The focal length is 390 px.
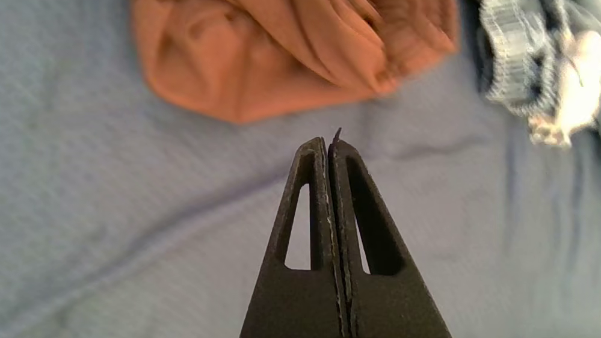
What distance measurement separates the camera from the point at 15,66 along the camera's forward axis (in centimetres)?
21.0

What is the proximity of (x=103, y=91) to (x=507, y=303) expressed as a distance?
41.2 centimetres

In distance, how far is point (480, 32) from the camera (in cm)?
37.5

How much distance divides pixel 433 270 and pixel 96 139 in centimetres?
29.3

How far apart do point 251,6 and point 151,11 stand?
0.179 feet

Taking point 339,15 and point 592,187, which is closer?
point 339,15

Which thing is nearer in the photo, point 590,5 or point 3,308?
point 3,308

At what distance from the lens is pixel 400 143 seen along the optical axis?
13.28 inches

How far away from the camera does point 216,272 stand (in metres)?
0.273

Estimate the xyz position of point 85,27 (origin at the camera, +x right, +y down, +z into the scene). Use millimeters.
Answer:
(-127, -84, 226)

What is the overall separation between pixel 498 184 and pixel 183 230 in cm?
30.1

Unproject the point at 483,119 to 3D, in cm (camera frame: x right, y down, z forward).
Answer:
(17.6, -4.8, 38.1)

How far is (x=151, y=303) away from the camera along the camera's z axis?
10.07 inches

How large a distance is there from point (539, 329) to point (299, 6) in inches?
16.73

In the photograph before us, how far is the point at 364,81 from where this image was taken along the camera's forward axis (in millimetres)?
242

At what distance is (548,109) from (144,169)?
353mm

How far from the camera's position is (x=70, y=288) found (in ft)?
0.750

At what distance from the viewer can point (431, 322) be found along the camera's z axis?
7.4 cm

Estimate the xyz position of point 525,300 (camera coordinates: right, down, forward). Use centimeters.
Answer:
(23.3, 13.6, 41.0)

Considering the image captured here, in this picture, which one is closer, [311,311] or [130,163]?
[311,311]

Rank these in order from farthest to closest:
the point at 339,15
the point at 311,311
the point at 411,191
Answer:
the point at 411,191 → the point at 339,15 → the point at 311,311

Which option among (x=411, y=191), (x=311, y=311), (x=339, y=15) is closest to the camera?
(x=311, y=311)

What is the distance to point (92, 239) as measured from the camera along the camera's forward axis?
23.3 cm
